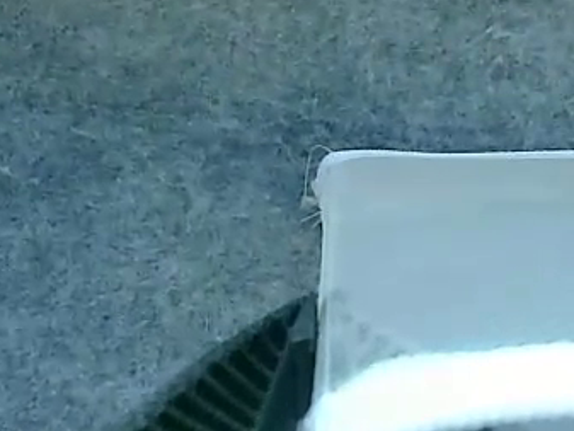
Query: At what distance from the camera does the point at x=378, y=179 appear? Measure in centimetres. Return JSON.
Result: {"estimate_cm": 27}
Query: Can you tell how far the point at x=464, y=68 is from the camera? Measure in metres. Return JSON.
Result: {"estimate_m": 0.27}
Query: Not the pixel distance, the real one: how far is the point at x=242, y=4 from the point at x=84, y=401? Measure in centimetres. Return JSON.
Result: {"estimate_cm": 15}
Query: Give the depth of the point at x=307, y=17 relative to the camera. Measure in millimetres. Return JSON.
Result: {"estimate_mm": 285}
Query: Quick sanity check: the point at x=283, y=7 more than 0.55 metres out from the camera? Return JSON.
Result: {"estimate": false}
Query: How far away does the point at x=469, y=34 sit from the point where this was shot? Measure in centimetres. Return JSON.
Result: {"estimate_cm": 28}
